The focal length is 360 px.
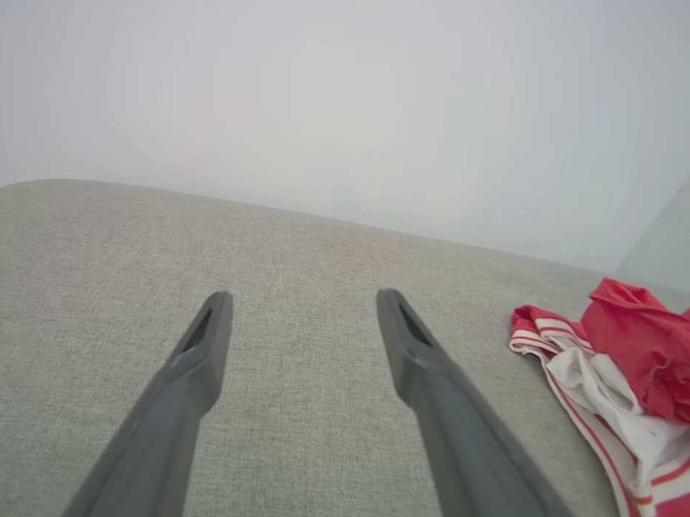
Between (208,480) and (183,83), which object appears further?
(183,83)

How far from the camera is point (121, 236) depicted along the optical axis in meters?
0.287

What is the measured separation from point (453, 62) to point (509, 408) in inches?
18.44

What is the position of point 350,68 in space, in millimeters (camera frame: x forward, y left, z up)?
(490, -7, 264)

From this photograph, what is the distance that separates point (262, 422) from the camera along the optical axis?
19.1 centimetres

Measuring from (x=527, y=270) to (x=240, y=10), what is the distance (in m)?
0.444

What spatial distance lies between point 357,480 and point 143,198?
1.046 ft

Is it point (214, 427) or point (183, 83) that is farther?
point (183, 83)

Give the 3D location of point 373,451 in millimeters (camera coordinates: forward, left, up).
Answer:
(194, -15, -102)

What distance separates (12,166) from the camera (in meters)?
0.447

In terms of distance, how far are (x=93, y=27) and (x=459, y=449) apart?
0.555 metres

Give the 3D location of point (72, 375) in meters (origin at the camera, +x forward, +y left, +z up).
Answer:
(0.182, 0.150, -0.066)

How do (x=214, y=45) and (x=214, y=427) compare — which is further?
(x=214, y=45)

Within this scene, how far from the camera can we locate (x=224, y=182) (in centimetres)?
54.0

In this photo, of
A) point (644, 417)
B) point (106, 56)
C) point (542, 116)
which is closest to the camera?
point (644, 417)

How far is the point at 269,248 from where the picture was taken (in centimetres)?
31.4

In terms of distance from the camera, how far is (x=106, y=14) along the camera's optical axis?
38.2 centimetres

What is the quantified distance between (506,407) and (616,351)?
0.081 metres

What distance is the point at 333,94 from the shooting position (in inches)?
19.91

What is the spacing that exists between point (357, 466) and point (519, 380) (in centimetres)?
13.4

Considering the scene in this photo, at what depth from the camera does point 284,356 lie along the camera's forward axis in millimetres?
225

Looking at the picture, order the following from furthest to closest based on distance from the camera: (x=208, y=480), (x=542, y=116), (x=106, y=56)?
(x=542, y=116) > (x=106, y=56) > (x=208, y=480)

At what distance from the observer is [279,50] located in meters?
0.456
